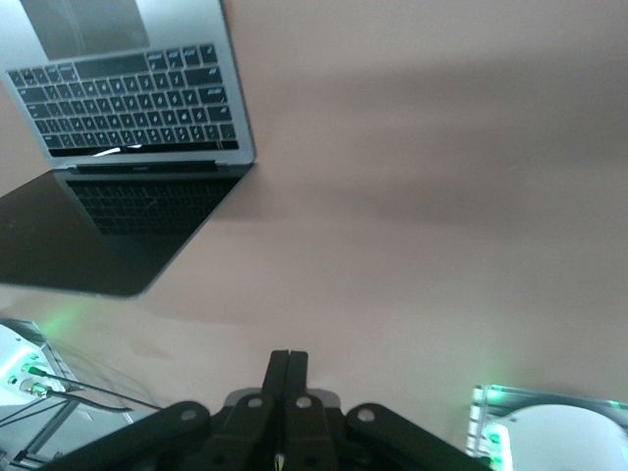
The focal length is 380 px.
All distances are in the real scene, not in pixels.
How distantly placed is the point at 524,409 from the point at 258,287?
387 millimetres

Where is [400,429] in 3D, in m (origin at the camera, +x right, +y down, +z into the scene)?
(0.023, 0.053, 0.103)

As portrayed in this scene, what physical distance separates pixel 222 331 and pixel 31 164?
354 mm

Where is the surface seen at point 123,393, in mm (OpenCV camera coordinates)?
(-420, 341, 818)

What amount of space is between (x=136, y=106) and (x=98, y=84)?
0.047 meters

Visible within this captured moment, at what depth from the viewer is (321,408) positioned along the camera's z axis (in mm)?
115

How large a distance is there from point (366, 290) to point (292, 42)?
0.289 meters

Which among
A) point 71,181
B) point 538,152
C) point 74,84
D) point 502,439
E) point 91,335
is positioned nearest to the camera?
point 538,152

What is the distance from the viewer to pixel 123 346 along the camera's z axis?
2.326ft

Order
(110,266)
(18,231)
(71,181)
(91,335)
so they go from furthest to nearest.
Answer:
1. (91,335)
2. (71,181)
3. (18,231)
4. (110,266)

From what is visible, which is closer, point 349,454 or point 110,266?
point 349,454

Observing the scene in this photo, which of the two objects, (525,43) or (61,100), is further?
(61,100)

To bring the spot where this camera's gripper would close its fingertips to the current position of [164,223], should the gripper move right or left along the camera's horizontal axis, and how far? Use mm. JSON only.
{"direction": "left", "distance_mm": 126}

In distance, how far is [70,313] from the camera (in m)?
0.697

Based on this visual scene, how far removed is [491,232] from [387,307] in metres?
0.159

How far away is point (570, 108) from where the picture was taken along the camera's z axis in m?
0.308

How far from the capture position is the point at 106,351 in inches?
29.01

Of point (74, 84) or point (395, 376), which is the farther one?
point (395, 376)

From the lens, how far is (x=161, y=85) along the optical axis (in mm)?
390

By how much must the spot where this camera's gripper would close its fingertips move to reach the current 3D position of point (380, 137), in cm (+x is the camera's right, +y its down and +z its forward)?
(7.2, -15.5, 20.1)

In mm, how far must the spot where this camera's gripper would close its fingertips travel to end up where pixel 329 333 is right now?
378

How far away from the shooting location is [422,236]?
41.0 cm

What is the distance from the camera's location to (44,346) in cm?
79.8

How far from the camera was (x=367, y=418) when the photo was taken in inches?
4.21

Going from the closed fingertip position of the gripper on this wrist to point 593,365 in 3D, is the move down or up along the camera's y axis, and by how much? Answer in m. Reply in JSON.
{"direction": "down", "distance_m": 0.091}

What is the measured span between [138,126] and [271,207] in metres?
0.174

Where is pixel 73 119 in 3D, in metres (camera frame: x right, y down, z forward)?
(-0.288, -0.139, 0.445)
